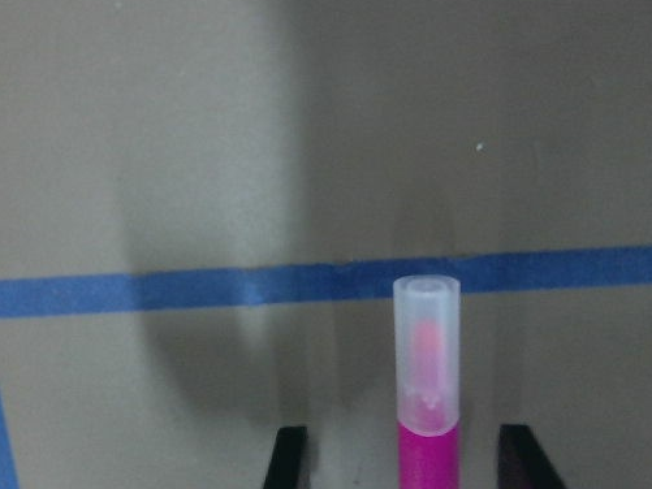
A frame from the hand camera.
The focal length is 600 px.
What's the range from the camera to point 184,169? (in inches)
5.8 inches.

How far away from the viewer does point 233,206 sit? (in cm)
14.8 centimeters.

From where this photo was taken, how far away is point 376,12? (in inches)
5.3 inches.

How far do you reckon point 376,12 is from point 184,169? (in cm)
5.8 centimeters.

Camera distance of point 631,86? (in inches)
5.4 inches.

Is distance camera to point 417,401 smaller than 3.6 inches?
No.

